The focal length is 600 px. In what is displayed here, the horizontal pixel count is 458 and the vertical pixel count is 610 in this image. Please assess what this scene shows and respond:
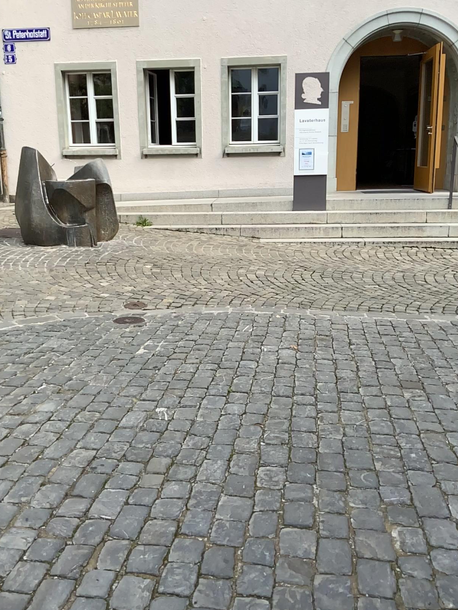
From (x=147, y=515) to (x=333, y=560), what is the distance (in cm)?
70

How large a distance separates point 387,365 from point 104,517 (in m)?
2.30

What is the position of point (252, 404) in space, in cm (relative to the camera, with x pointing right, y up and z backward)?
(12, -54, -327)

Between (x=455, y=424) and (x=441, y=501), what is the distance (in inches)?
29.5

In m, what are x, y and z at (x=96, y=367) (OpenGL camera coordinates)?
(-0.84, -0.40, -3.80)

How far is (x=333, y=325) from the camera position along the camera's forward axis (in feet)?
15.7

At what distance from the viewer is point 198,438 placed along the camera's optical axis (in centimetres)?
287

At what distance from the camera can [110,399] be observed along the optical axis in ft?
10.9

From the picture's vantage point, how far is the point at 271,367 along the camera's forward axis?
3842 millimetres

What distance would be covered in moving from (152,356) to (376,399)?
1.50m

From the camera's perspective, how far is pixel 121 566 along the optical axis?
2.01 m

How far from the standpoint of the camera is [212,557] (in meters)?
2.05

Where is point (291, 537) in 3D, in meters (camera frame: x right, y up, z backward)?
(0.22, -0.83, -2.16)

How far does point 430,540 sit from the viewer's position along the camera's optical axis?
7.12 ft

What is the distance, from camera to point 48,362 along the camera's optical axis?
3.89 metres

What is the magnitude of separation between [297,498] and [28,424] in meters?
1.41

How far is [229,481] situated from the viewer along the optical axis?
2.51m
